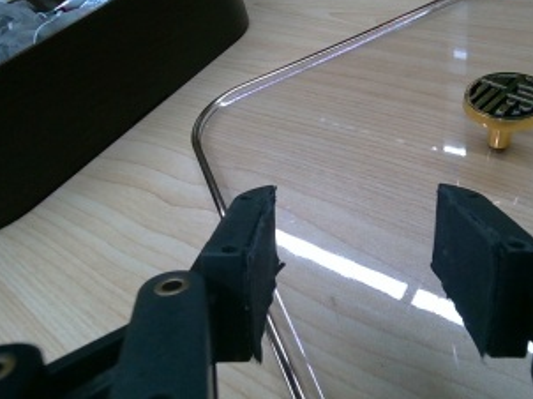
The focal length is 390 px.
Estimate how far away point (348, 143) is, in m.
0.192
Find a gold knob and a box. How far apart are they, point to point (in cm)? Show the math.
Gold knob: pixel (509, 99), depth: about 15.2 cm
Box: pixel (83, 89), depth: about 20.1 cm
Offset across the image: about 20.1 cm
Depth offset = 20.1 - 15.2 = 4.9 cm
Distance = sqrt(offset across the image^2 + depth offset^2) = sqrt(20.1^2 + 4.9^2) = 20.7 cm
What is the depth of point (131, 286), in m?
0.159
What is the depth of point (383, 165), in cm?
17.9
